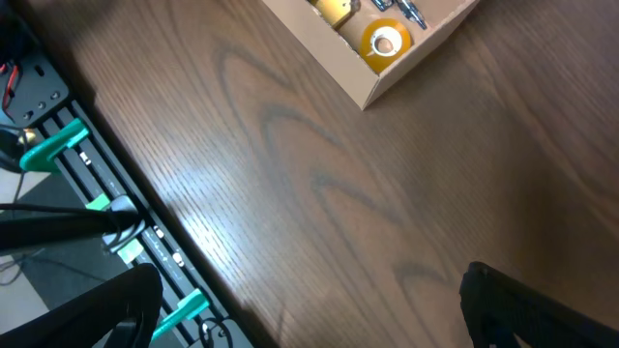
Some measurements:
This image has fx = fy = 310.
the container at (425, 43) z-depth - 0.27 m
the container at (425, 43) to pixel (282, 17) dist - 0.17 m
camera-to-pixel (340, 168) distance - 0.36 m
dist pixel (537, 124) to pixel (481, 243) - 0.15 m
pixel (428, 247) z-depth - 0.35 m
